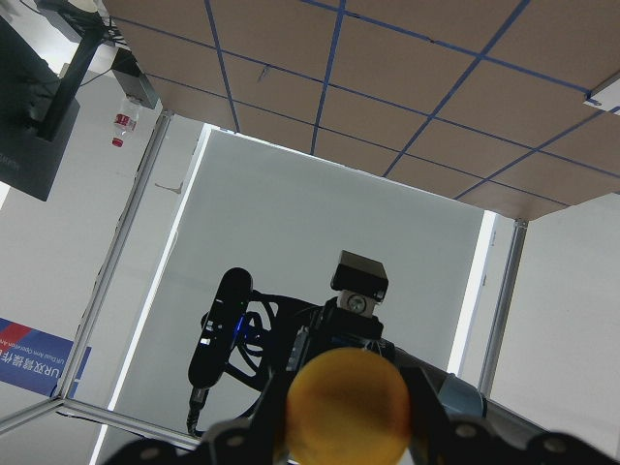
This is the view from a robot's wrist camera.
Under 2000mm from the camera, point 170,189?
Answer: no
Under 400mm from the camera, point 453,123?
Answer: no
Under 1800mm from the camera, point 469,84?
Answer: yes
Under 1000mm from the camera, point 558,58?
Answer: yes
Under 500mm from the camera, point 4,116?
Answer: no
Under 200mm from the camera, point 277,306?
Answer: no
